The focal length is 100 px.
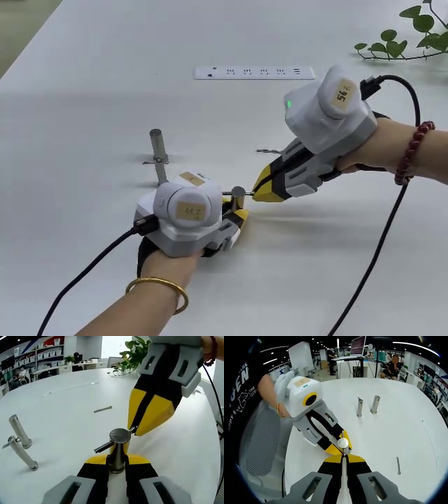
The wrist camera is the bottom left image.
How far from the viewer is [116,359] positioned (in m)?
1.796

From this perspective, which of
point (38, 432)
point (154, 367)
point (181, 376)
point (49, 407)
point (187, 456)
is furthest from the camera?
point (49, 407)

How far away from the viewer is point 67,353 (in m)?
3.691

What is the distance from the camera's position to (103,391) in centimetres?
36.0

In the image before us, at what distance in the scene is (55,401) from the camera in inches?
11.01

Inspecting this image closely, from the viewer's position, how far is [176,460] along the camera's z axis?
12.4 cm

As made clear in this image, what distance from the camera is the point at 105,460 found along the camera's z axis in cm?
9.3

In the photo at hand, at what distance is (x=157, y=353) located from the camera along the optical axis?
0.090m

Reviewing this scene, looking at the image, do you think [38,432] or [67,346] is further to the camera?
[67,346]

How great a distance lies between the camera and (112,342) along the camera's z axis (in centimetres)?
284.9

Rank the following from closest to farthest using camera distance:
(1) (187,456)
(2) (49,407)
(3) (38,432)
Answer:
1. (1) (187,456)
2. (3) (38,432)
3. (2) (49,407)

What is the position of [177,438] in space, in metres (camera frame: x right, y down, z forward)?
(0.138, 0.042, 0.165)

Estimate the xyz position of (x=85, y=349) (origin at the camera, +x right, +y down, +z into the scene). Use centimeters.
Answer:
(-155.7, -396.5, 419.3)

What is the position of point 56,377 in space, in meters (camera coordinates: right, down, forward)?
(-0.489, -0.358, 0.666)

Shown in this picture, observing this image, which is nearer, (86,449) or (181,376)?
(181,376)

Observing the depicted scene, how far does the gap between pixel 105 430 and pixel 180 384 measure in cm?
14.9

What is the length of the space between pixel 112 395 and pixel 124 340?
3.427 meters

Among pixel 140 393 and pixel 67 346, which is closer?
pixel 140 393

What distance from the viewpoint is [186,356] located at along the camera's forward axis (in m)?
0.062

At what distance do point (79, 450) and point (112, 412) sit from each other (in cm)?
13.0

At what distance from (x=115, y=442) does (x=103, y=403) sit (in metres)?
0.205

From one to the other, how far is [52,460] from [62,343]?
18.510 feet

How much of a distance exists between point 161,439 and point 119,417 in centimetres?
10.8
